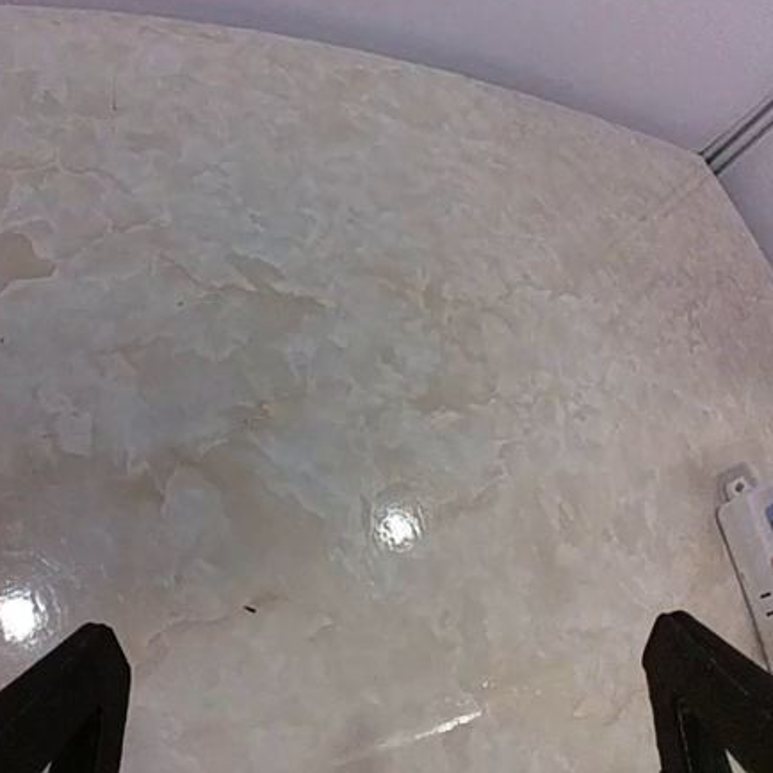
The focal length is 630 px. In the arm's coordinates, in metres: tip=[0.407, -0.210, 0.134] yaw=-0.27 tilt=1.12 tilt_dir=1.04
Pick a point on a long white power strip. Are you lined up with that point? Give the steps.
Long white power strip: pixel (759, 517)
Where the gripper would land if lowered straight down: (209, 690)
Error right in the image ≈ 0.325 m
Error up in the image ≈ 0.088 m
Image right, in the arm's axes = (cos(yaw), sin(yaw)) = (cos(-0.27), sin(-0.27)) = (0.964, -0.267)
Image up, in the arm's axes = (-sin(yaw), cos(yaw)) = (0.267, 0.964)
Move = error right × image right + error up × image up = 0.325 × (0.964, -0.267) + 0.088 × (0.267, 0.964) = (0.337, -0.002) m
Goal = tip + move = (0.407, -0.210) + (0.337, -0.002) = (0.744, -0.212) m
Distance to move = √(0.337² + (-0.002)²) = 0.337 m
Lined up (within 0.02 m)? 0.337 ≥ 0.02, so no
